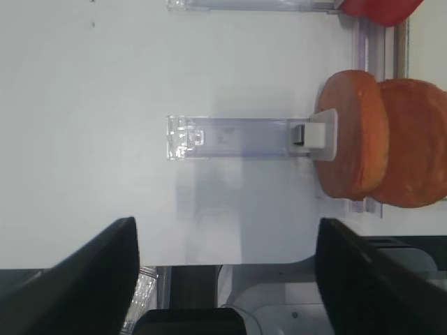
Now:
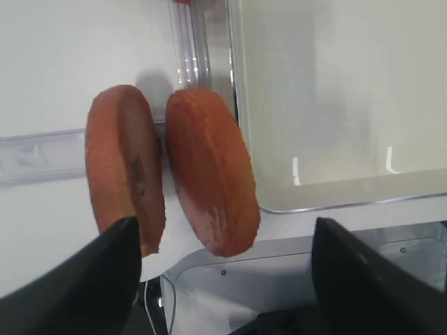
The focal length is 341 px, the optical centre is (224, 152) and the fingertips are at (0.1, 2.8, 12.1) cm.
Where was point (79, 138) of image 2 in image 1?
[277, 125]
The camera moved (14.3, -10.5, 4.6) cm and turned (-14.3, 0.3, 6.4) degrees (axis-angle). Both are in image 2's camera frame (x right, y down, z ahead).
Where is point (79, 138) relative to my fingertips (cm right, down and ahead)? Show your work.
Same point in image 1: (277, 125)
Lens distortion: small
With the camera's turn undone = (277, 125) rotated by (14.3, -0.3, -6.4) degrees = (270, 30)
Shift in x = 270 - 79 = 191 px
Pixels from centre = 270 - 224 = 46 px
Depth = (focal length × move right - pixels from centre × move ahead) / shift = (341 × 14.3 - 46 × 4.6) / 191 = (4876.3 - 211.6) / 191 = 4664.7 / 191 = 24.4 cm
Right of the camera = (x - centre x) × depth / focal length = (79 - 224) × 24.4 / 341 = -10.4 cm
Down from the camera = (y - centre y) × depth / focal length = (138 - 152) × 24.4 / 341 = -1.0 cm
Offset = (right, down, depth) - fingertips = (-10.4, -1.0, 24.4) - (0.1, 2.8, 12.1) = (-10.5, -3.8, 12.3) cm
If I closed now, would that point be between the fingertips? no
